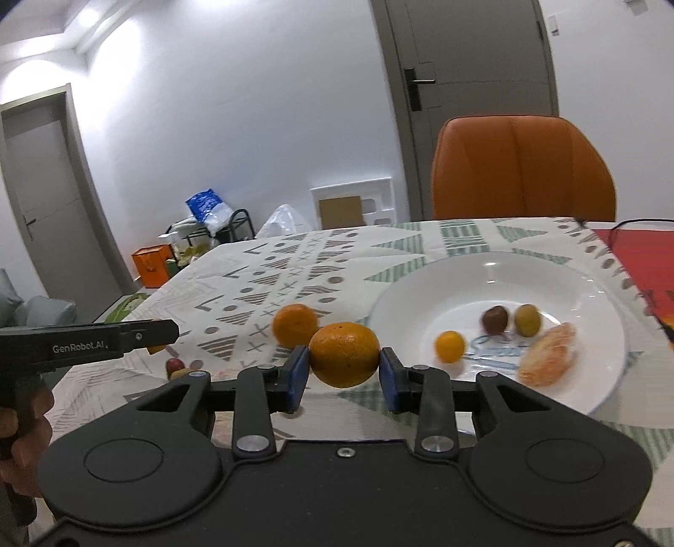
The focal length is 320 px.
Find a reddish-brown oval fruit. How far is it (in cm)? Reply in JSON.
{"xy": [494, 319], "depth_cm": 23.3}
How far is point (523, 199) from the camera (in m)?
0.648
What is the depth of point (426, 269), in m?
0.292
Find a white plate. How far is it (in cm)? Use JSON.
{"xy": [590, 295], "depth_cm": 20.7}
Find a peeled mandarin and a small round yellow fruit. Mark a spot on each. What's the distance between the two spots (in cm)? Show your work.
Peeled mandarin: pixel (548, 356), depth ≈ 18.3 cm
Small round yellow fruit: pixel (450, 346), depth ≈ 21.9 cm
Gap in the image plane ≈ 6.5 cm
Depth gap = 21.9 − 18.3 = 3.6 cm
Distance = √(gap in the image plane² + depth gap²) = √(6.5² + 3.6²) = 7.4 cm
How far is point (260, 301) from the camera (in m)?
0.370
